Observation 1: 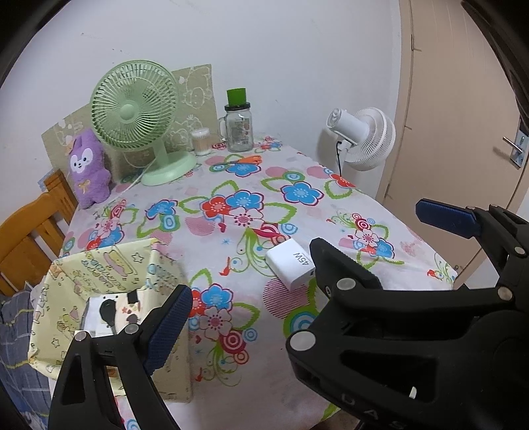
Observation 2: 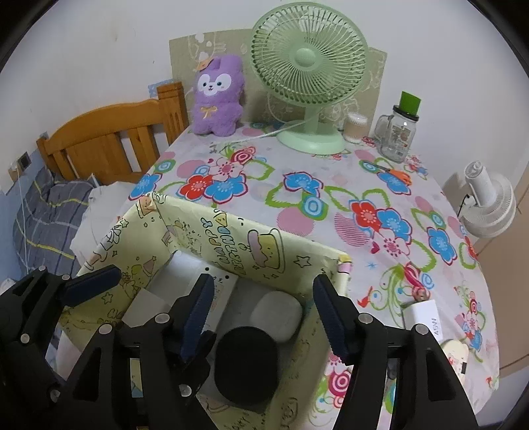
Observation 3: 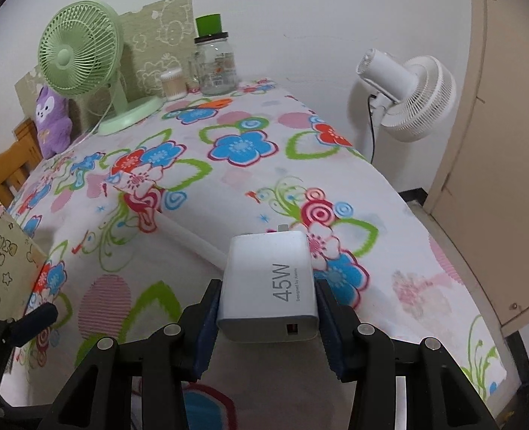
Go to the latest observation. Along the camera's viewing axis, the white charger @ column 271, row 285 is 10 centimetres out.
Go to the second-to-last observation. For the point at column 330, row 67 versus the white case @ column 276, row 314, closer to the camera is the white case @ column 276, row 314.
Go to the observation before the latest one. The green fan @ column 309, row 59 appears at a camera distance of 24 centimetres.
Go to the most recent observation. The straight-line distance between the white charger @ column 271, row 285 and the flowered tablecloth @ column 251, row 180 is 13 centimetres.
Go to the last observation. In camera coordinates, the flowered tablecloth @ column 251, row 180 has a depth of 21 centimetres.
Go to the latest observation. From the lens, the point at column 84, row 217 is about 21 centimetres away.
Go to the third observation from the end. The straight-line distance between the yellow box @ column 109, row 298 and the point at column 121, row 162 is 49 centimetres.
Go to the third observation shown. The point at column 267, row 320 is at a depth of 9 centimetres.
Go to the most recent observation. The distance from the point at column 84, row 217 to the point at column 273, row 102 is 34 centimetres.
